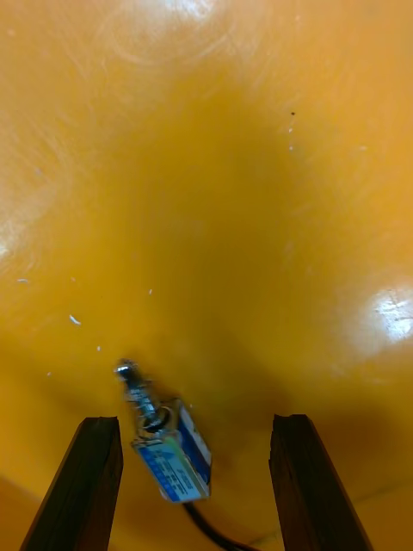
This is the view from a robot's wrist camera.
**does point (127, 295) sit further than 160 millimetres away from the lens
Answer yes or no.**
no

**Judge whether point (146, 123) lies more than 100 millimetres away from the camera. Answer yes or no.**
no

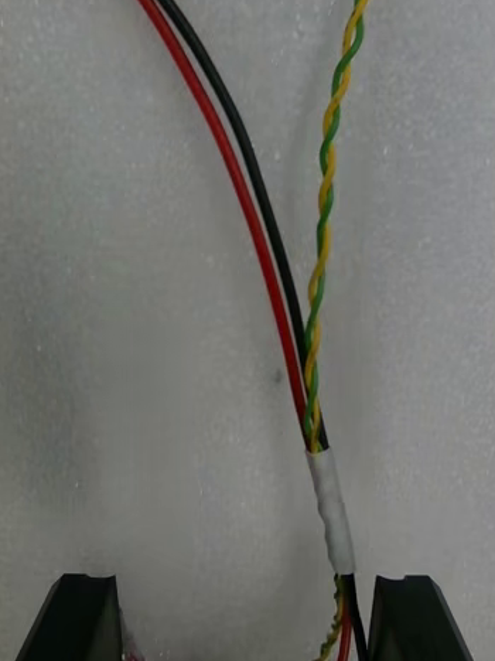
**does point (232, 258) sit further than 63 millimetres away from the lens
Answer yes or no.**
yes

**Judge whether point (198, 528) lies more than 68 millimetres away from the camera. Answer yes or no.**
yes

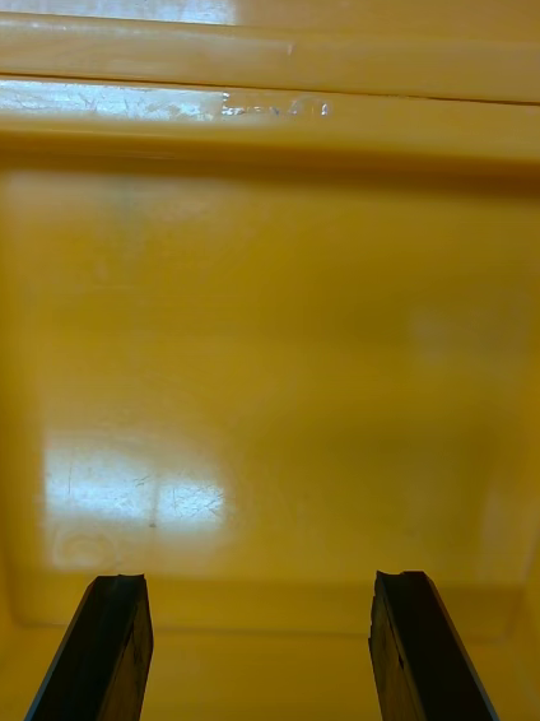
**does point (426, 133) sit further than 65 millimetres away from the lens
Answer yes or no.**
yes

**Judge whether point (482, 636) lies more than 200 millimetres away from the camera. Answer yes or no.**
yes

